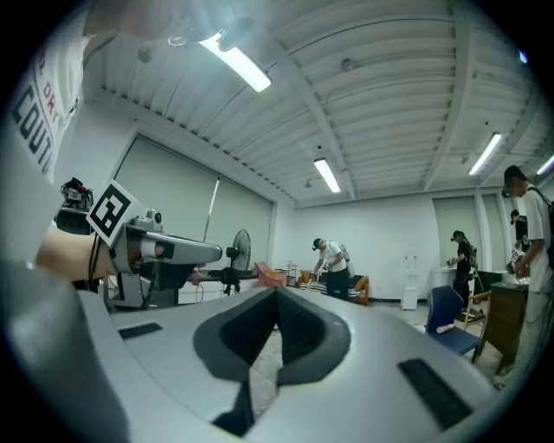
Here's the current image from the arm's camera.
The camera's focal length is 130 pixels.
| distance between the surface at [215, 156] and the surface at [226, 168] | 0.32 meters |
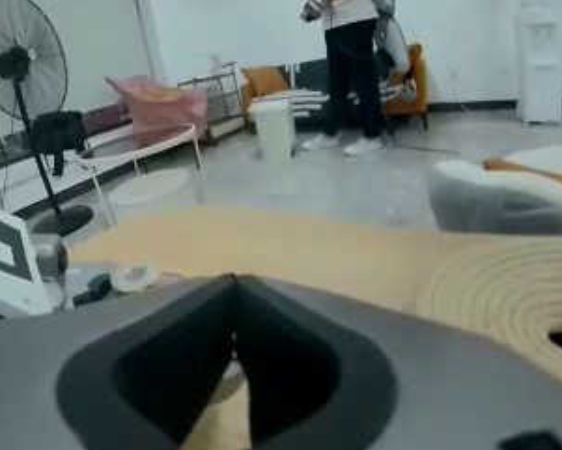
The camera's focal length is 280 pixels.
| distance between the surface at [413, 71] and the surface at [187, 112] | 1.84 meters |
